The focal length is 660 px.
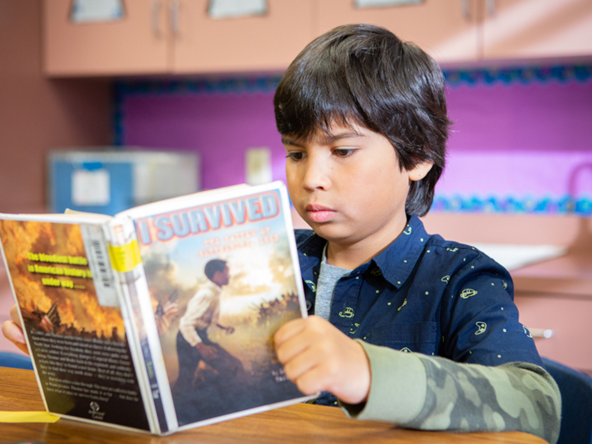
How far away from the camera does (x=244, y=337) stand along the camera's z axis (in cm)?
60

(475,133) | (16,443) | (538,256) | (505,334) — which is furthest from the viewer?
(475,133)

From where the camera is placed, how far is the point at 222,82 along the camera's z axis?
8.43 ft

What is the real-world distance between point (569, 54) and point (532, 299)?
69cm

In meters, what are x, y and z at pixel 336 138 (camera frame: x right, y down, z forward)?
(0.05, -0.11, 0.85)

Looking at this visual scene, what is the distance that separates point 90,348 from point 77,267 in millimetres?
77

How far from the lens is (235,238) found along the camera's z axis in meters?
0.60

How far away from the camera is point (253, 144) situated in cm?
253

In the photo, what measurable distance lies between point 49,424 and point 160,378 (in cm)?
15

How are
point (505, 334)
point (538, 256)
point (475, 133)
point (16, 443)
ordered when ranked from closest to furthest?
point (16, 443) → point (505, 334) → point (538, 256) → point (475, 133)

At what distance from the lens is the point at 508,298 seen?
790mm

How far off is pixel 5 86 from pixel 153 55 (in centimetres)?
51

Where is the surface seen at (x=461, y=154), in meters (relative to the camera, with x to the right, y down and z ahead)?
(0.56, -0.23, 2.26)

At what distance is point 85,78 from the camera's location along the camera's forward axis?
259 cm

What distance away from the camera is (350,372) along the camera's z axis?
58 centimetres

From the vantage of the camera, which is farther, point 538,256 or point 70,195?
point 70,195

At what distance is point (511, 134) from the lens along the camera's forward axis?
2.19m

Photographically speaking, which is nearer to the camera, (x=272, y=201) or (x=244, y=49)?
(x=272, y=201)

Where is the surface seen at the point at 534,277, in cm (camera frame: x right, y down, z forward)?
(63, 14, 174)

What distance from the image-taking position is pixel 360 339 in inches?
33.7

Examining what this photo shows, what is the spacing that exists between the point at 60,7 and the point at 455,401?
223 cm

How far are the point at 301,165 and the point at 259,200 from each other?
29cm

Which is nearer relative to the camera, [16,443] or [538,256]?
[16,443]
